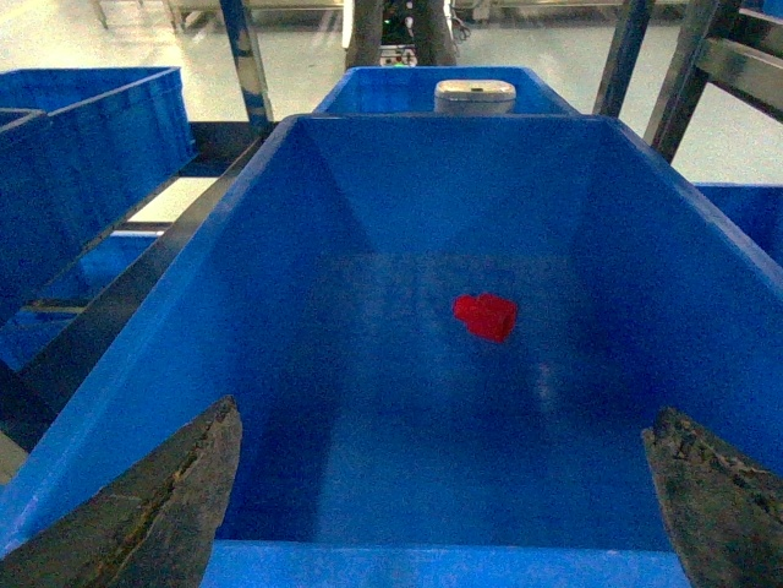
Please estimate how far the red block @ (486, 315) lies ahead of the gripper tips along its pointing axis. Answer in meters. 0.332 m
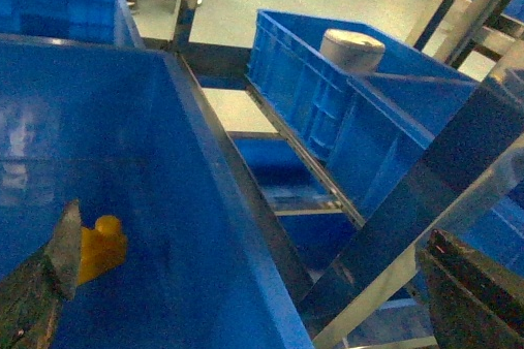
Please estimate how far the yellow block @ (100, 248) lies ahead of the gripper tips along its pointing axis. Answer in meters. 0.242 m
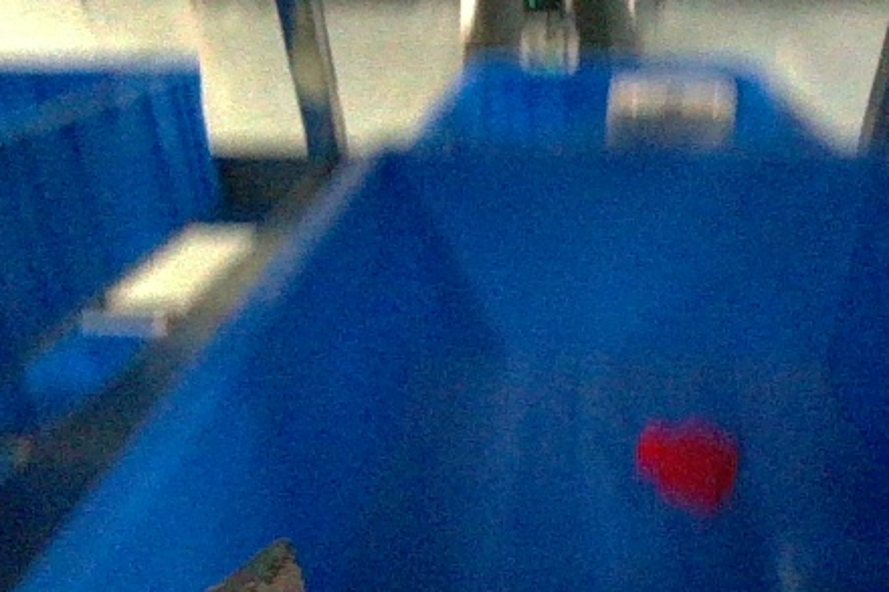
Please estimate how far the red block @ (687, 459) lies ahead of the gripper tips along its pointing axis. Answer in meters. 0.323 m
